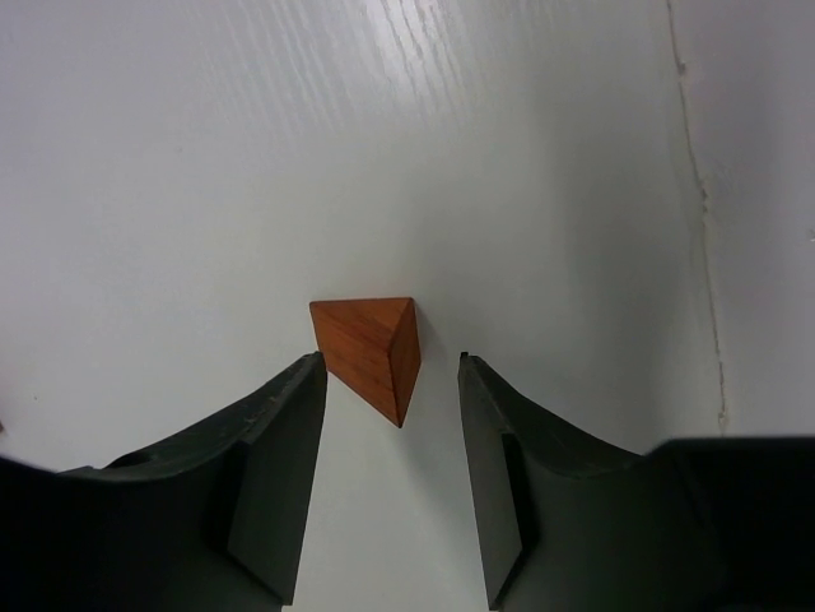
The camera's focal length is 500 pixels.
What's the camera's distance to the reddish-brown wood block near column 366, row 337? In cm, please. Reply in plain English.
It's 16 centimetres away.
